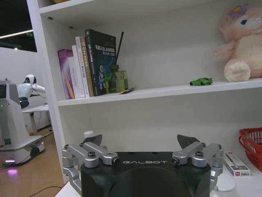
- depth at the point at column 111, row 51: 75.4 cm.
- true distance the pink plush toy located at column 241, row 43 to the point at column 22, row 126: 306.3 cm.
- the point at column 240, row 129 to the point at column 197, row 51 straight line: 40.7 cm.
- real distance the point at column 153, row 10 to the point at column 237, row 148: 72.4 cm.
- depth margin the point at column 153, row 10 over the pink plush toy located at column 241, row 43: 10.8 cm.
